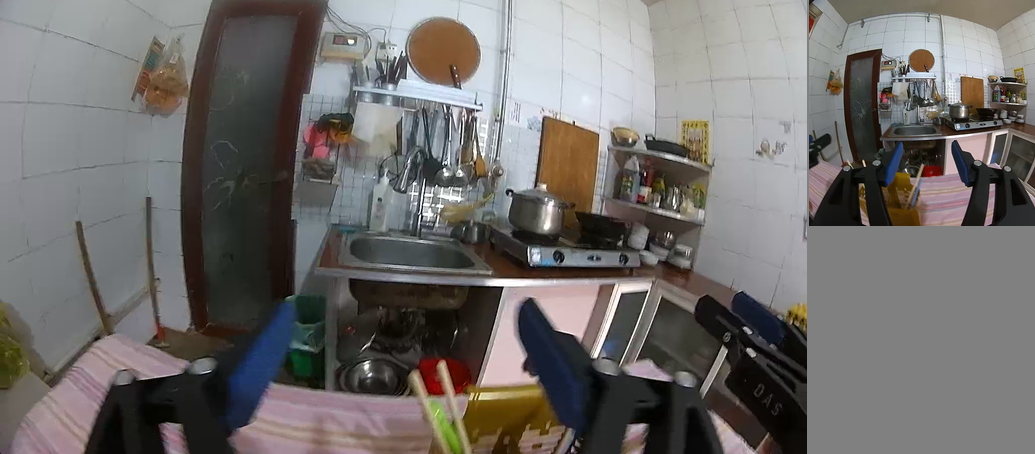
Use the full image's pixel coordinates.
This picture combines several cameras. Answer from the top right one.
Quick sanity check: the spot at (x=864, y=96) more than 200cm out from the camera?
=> No
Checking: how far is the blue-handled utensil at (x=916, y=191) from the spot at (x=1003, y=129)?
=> 131cm
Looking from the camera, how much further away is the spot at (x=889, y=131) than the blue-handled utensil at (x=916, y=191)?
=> 93cm
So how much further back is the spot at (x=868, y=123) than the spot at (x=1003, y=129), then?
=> 45cm
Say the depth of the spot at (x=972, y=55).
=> 148cm
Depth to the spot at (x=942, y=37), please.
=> 138cm
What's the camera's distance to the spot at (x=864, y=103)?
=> 144cm
